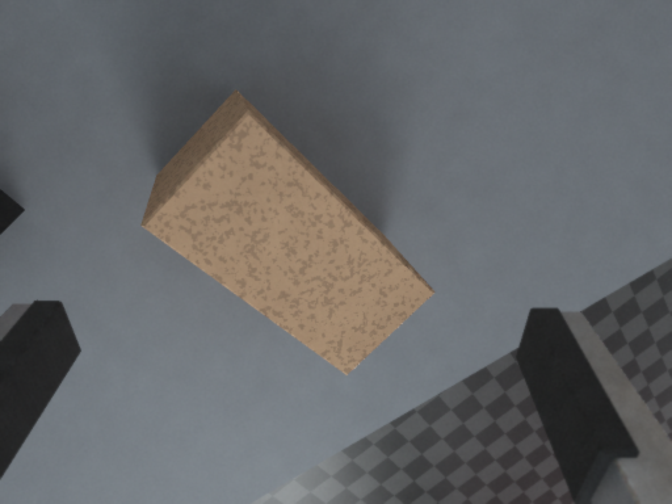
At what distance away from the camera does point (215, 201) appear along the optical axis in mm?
138

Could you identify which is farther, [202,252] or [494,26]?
[494,26]

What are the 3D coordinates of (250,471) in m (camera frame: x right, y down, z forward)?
(-0.046, 0.118, 0.258)

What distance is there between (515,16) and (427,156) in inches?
2.54

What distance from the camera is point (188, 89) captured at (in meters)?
0.175

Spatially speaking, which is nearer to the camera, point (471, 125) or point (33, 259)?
point (33, 259)

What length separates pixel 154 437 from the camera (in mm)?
233

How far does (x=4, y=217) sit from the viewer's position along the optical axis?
16.3 centimetres

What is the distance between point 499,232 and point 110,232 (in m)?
0.175

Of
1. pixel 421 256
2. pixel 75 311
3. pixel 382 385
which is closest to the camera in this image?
pixel 75 311

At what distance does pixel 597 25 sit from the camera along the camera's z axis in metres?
0.204

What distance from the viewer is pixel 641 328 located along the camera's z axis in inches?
11.42

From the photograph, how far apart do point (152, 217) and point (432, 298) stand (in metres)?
0.149

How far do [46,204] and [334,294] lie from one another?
11.3 cm

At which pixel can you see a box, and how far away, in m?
(282, 236), 0.147 m

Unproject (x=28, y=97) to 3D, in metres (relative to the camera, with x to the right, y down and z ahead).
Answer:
(-0.105, -0.053, 0.163)

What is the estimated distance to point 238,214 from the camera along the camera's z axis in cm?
14.1

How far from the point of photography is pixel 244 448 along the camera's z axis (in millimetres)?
250
